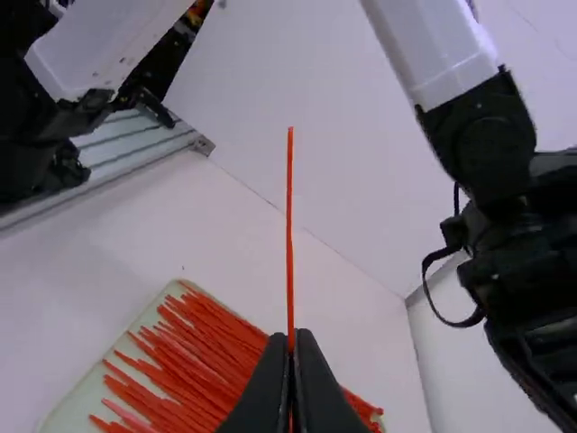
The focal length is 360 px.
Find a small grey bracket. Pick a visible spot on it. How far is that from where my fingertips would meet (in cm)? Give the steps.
Where the fingertips would meet: at (292, 350), depth ≈ 9.5 cm
Small grey bracket: at (201, 144), depth ≈ 82.5 cm
Ahead = object depth - fingertip depth = 82.5 - 9.5 = 73.0 cm
Right of the fingertips ≈ -20.6 cm
Down from the fingertips ≈ -21.2 cm
Total distance = √(ahead² + right² + down²) = √(73.0² + (-20.6)² + (-21.2)²) = 78.8 cm
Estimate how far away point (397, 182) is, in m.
0.801
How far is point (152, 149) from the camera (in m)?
0.650
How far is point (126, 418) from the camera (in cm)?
32.3
